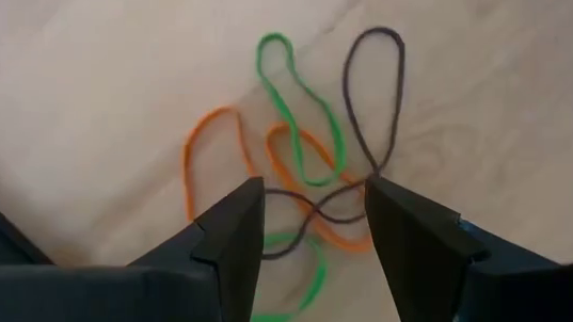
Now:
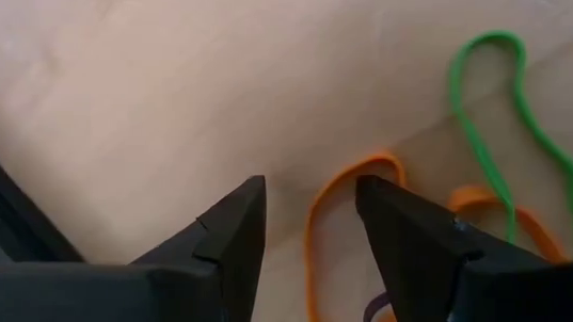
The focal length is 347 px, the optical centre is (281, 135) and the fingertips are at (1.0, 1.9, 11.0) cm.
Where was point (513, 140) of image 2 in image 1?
[294, 92]
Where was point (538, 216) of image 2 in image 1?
[313, 134]
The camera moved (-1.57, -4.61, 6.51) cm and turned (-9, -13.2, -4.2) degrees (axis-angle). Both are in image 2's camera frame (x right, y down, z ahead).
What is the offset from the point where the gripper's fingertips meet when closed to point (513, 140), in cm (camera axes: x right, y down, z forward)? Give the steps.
Same point in image 1: (294, 92)
Lens distortion: small
Without the rotation = (294, 92) rotated by (9, 13.2, 4.2) degrees = (384, 36)
Disparity in x = 384 - 513 = -129 px
Pixels from centre = 384 - 281 = 103 px
Depth = (focal length * move right - pixels from centre * move ahead) / disparity = (347 * (-1.57) - 103 * 6.51) / (-129) = (-544.79 - 670.53) / (-129) = -1215.32 / (-129) = 9.4 cm
Right of the camera = (x - centre x) * depth / focal length = (513 - 281) * 9.4 / 347 = 6.3 cm
Down from the camera = (y - centre y) * depth / focal length = (140 - 135) * 9.4 / 347 = 0.1 cm
From the fingertips = (right, down, depth) - fingertips = (6.3, 0.1, 9.4) - (1.0, 1.9, 11.0) = (5.3, -1.8, -1.6) cm
Would closing now pinch that exact spot? no
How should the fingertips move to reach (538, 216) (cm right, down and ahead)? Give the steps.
Same point in image 1: (313, 134)
Lens distortion: small
Without the rotation = (313, 134) rotated by (9, 13.2, 4.2) degrees = (400, 83)
Disparity in x = 400 - 538 = -138 px
Pixels from centre = 400 - 281 = 119 px
Depth = (focal length * move right - pixels from centre * move ahead) / disparity = (347 * (-1.57) - 119 * 6.51) / (-138) = (-544.79 - 774.69) / (-138) = -1319.48 / (-138) = 9.6 cm
Right of the camera = (x - centre x) * depth / focal length = (538 - 281) * 9.6 / 347 = 7.1 cm
Down from the camera = (y - centre y) * depth / focal length = (216 - 135) * 9.6 / 347 = 2.2 cm
From the fingertips = (right, down, depth) - fingertips = (7.1, 2.2, 9.6) - (1.0, 1.9, 11.0) = (6.1, 0.3, -1.4) cm
Would closing now pinch that exact spot? no
